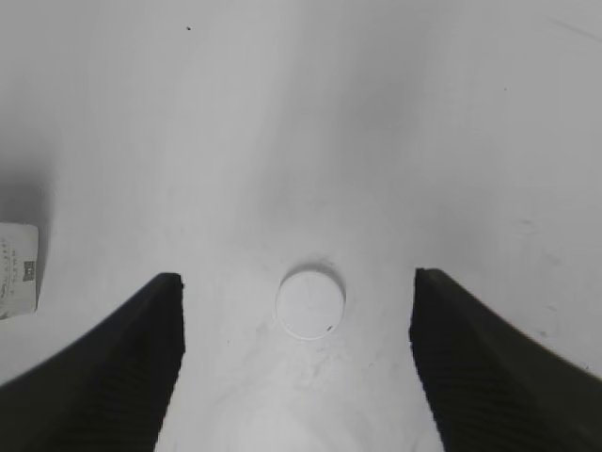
<question>Is point x=103, y=250 less than 0.1 metres from the camera? Return a boolean.</question>
<answer>False</answer>
<question>What distance is there between point x=291, y=351 and point x=7, y=109?</question>
<answer>Approximately 0.228 metres</answer>
<question>Tell me how far into the scene point x=291, y=351 sits, measured from the camera.</question>
<answer>Approximately 0.268 metres</answer>
<question>Are the camera and point x=422, y=88 separated by more than 0.12 metres? Return a boolean.</question>
<answer>True</answer>
<question>What distance is point x=328, y=214 from the camera at?</question>
<answer>Approximately 0.268 metres</answer>
